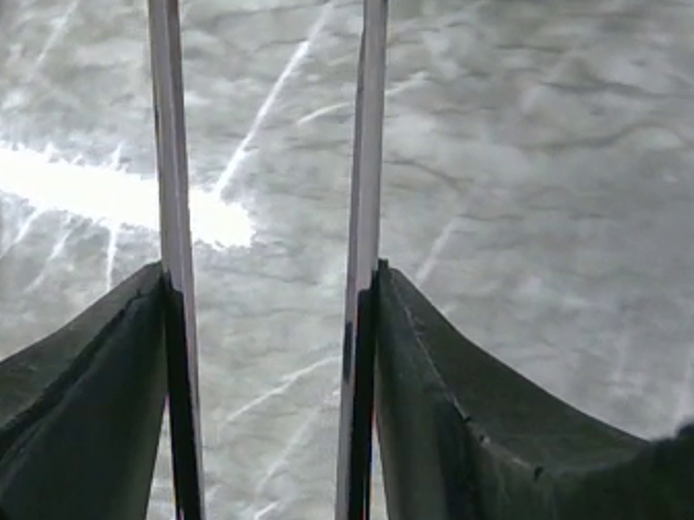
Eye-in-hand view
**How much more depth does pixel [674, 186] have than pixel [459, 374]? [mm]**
175

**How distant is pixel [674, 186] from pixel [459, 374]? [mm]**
202

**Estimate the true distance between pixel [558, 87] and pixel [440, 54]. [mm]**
40

